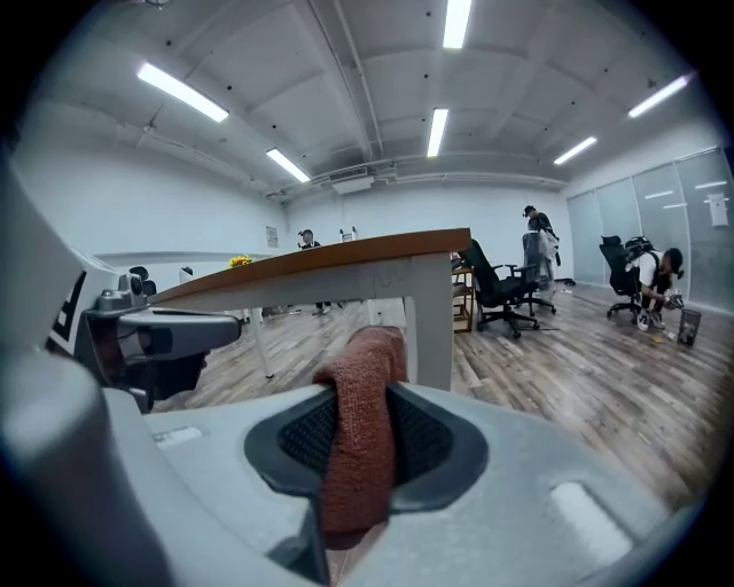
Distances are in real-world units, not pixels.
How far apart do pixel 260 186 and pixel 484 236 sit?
215.91 inches

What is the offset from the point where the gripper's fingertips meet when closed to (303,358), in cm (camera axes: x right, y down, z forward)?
(-60.9, 53.1, 140.4)

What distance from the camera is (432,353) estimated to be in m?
0.224

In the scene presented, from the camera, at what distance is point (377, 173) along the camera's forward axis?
3.463 metres

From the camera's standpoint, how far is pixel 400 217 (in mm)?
3970

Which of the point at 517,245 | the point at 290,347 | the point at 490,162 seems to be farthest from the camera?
the point at 517,245

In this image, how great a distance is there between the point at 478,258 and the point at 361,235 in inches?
131.11

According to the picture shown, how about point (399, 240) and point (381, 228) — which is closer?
point (399, 240)

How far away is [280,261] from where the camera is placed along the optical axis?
216 mm

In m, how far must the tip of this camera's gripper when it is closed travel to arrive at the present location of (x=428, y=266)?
0.157

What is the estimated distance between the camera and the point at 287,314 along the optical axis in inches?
141.57

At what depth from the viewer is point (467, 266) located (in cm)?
149.0

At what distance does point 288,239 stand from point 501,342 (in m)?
5.287

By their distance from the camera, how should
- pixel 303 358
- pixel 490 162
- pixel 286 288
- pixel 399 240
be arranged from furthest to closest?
pixel 490 162
pixel 303 358
pixel 286 288
pixel 399 240

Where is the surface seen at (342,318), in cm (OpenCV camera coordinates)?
(-45.0, 37.3, 286.0)

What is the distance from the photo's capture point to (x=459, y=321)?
63.39 inches

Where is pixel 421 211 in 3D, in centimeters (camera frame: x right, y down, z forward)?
(126.4, -204.7, 385.5)

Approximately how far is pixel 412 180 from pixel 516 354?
13.269 ft

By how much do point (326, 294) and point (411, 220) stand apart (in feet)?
13.956

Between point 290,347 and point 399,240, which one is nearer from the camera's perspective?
point 399,240

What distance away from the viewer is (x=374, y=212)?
4.081 metres

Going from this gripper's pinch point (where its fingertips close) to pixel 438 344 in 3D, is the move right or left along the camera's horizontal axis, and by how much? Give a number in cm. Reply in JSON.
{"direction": "right", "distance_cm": 10.1}

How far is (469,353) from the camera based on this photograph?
48.19 inches

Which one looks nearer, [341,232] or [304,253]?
[304,253]

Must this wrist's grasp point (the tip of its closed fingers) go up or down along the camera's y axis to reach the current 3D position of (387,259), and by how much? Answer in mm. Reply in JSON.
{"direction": "up", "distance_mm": 98}

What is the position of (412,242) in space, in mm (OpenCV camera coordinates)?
(48, -60, 186)

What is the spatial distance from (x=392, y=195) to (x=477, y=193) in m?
2.152
